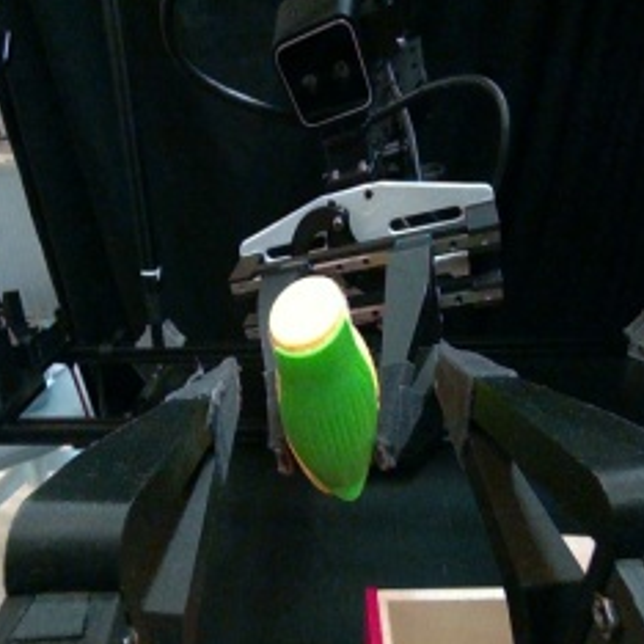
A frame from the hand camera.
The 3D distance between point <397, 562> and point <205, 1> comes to 0.59 m.
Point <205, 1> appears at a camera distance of 0.60 m.
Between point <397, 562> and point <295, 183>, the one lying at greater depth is point <295, 183>.
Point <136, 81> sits 0.63 m from the camera.
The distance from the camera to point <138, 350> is 0.68 m.
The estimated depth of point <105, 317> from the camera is 0.74 m.
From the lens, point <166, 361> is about 0.68 m away.
